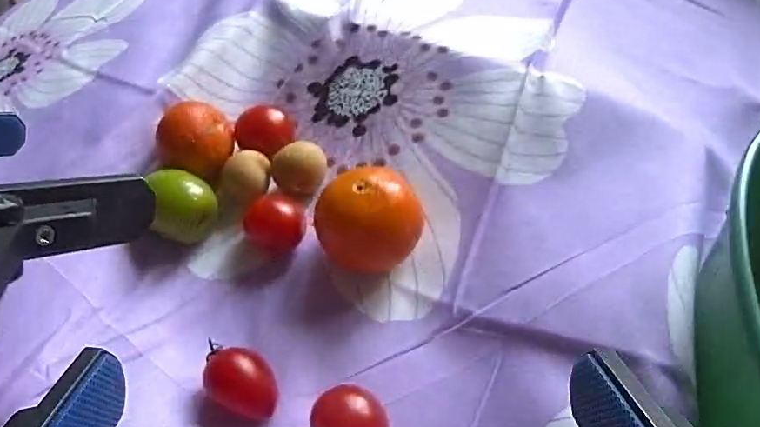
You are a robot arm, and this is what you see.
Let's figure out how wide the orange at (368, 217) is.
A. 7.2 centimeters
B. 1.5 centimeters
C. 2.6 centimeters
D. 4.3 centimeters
D. 4.3 centimeters
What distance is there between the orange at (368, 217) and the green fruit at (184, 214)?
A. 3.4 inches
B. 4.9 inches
A. 3.4 inches
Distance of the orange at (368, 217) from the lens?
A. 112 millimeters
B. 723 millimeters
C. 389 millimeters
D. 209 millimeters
D. 209 millimeters
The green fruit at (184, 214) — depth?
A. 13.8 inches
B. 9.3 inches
B. 9.3 inches
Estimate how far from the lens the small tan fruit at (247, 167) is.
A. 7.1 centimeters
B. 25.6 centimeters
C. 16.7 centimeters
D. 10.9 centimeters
B. 25.6 centimeters
